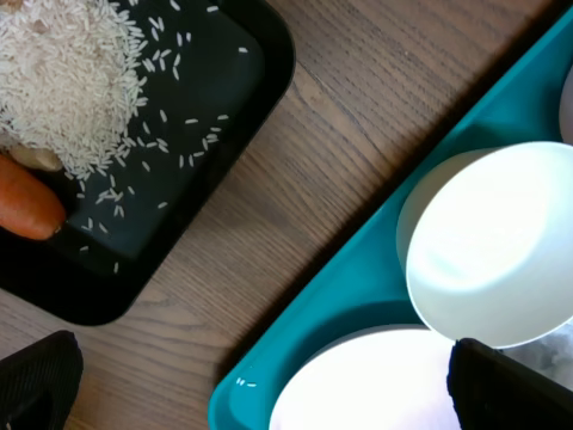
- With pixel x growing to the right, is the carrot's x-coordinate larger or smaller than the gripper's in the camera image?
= smaller
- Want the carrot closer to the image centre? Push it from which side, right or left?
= left
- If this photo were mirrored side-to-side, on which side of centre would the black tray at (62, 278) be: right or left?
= right
